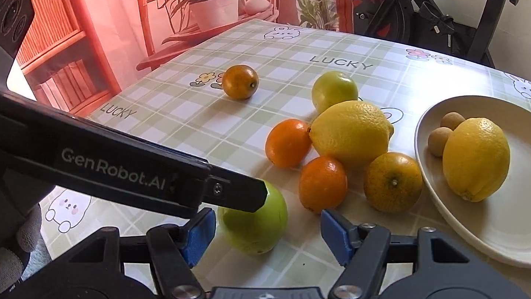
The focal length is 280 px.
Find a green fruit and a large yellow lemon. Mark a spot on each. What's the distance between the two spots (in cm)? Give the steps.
Green fruit: at (252, 233), depth ≈ 15.3 cm
Large yellow lemon: at (476, 153), depth ≈ 14.2 cm
Offset across the image ≈ 15.2 cm
Depth offset = 15.3 - 14.2 = 1.1 cm
Total distance = sqrt(offset across the image^2 + depth offset^2) = sqrt(15.2^2 + 1.1^2) = 15.2 cm
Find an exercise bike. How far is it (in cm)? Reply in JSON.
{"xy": [394, 8], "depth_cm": 96.4}
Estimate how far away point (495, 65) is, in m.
0.863
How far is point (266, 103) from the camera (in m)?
0.314
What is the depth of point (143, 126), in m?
0.322
